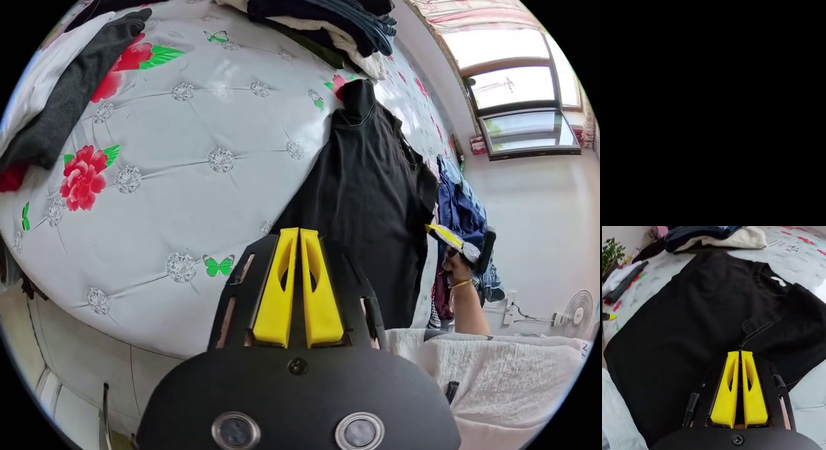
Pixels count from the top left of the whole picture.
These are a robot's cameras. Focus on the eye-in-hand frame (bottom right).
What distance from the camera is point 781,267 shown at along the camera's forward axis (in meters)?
0.35

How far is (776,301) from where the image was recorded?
270mm

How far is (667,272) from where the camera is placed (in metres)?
0.50

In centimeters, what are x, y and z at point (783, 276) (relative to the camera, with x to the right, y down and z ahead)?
(24.6, -24.4, 32.9)

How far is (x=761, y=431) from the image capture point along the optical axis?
0.04m

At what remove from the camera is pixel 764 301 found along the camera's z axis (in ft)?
0.89

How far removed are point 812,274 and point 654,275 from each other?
30.65 inches

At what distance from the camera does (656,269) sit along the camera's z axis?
56.3 centimetres

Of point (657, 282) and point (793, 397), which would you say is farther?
point (657, 282)

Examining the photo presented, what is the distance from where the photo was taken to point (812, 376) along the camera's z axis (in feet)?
0.61

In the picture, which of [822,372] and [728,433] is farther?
[822,372]

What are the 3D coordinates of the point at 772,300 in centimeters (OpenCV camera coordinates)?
(15.9, -11.2, 27.6)

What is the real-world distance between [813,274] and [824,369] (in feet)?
1.36

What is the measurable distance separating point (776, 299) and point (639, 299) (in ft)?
1.90

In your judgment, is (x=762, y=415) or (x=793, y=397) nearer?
(x=762, y=415)

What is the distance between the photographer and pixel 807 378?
18.9 cm

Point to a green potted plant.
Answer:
(602, 259)

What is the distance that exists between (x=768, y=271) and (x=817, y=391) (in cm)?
41.1
